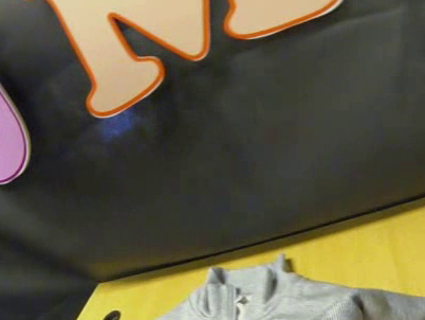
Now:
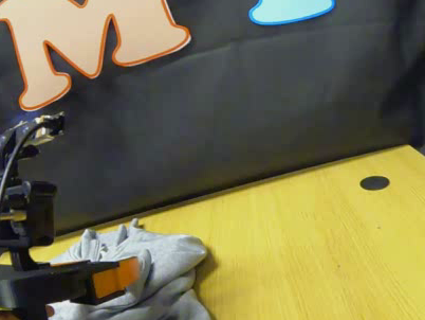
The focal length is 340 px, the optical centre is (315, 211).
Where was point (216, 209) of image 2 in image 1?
[396, 237]
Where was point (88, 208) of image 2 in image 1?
[210, 241]
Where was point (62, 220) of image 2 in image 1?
[174, 256]
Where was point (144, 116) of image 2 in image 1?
[286, 110]
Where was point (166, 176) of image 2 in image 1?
[322, 193]
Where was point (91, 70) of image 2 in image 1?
[193, 48]
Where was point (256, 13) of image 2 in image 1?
out of view
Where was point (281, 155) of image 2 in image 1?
out of view
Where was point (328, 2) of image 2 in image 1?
out of view
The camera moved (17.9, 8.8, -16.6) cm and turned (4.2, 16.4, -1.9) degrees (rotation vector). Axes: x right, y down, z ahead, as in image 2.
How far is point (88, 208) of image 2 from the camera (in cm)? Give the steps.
Match in image 1: (210, 241)
Lens distortion: too large to triangulate
Depth ≈ 65.0 cm
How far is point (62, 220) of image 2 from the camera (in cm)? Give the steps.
Match in image 1: (174, 256)
Lens distortion: too large to triangulate
Depth ≈ 64.4 cm
